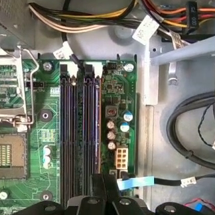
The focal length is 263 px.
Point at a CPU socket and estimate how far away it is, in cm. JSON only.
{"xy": [2, 154], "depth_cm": 23.6}
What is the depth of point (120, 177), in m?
0.23
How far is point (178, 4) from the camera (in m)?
0.22
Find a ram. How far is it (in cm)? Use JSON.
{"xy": [97, 131], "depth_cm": 21.3}
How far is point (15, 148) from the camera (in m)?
0.23
